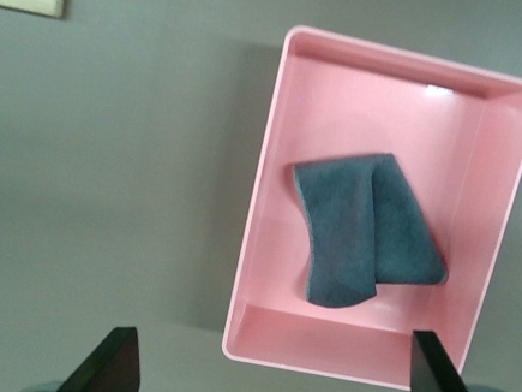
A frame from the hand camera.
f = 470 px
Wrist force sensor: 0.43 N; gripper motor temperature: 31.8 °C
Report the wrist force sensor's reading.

0.43 N

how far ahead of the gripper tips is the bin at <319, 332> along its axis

Approximately 34.8 centimetres

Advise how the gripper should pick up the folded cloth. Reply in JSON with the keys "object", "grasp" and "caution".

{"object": "folded cloth", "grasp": "pinch a raised fold or edge from above", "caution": "avoid pressing the fingertips hard into the surface underneath"}

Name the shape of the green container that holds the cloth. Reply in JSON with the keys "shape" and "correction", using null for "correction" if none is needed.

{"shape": "rectangular", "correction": "the container is pink, not green"}

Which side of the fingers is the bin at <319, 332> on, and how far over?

Right by 2.5 centimetres

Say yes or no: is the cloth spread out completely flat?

No, it's folded.

